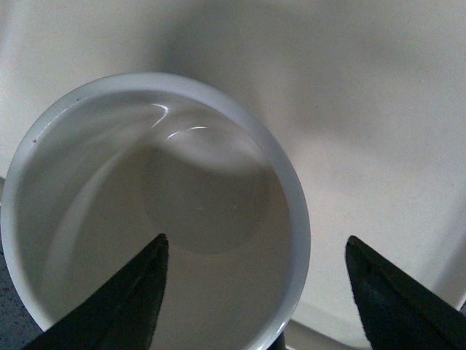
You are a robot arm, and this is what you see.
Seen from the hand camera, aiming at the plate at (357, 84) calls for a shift up.
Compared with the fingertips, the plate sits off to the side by 6 cm to the right.
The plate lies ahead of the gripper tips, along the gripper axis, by 8 cm.
